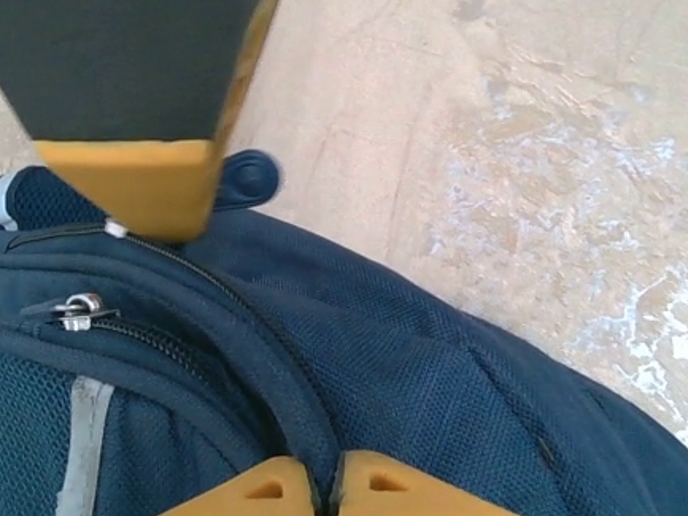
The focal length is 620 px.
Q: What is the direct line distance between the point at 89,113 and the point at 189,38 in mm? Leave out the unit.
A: 26
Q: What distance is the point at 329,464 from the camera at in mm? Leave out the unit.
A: 86
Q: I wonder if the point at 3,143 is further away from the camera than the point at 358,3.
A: Yep
